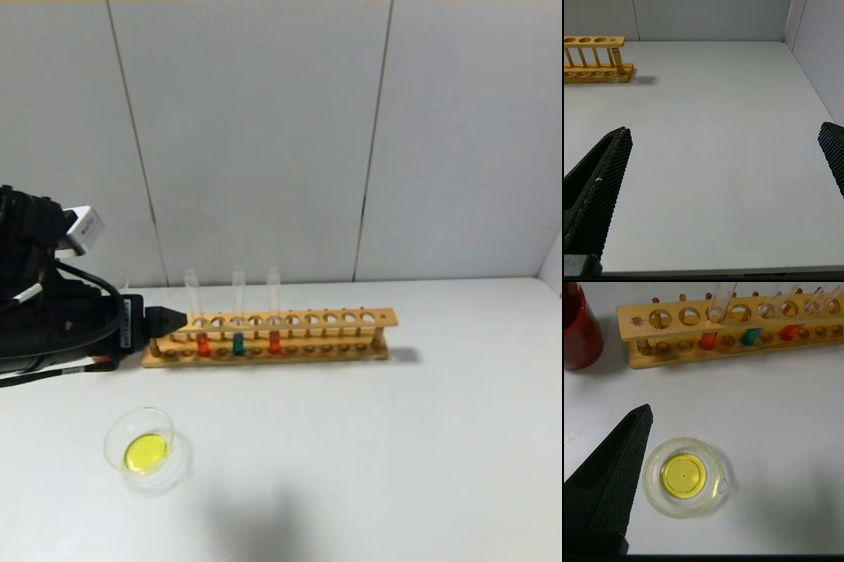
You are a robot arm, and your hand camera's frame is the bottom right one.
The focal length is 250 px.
please estimate depth for the tubes seen at [720, 301]
Reply in plain English. -> Looks like 24 cm.
How far is the rack seen at [755, 325] from me, looking through this camera? Reply in plain English. -> 28 cm or so.
What's the depth of the dish seen at [684, 476] in this frame? Reply in plain English. -> That's 32 cm.
To grasp the dish seen at [684, 476], what opening width is needed? Reply in plain English. -> Probably around 10 cm.
Now find how far the tubes seen at [720, 301] is from the dish seen at [684, 476]. Reply in plain English. -> The distance is about 21 cm.
